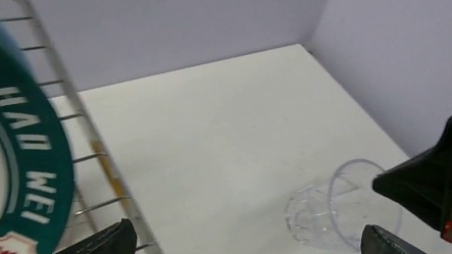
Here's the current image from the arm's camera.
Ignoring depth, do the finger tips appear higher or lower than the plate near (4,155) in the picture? Lower
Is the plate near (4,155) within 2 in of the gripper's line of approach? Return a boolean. False
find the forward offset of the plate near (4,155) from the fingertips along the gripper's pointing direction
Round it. 4 cm
